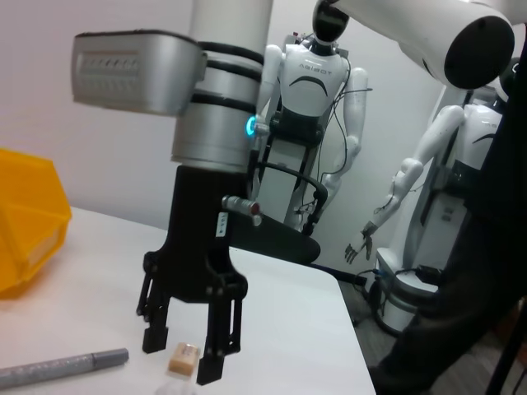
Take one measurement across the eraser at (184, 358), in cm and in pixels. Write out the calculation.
Real size ≈ 3.0 cm
Opposite edges: (180, 373), (189, 344)
Size in the image = √((189 - 180)² + (373 - 344)²) = 30 px
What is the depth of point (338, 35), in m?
2.169
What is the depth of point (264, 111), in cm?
251.5
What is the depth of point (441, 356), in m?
1.447
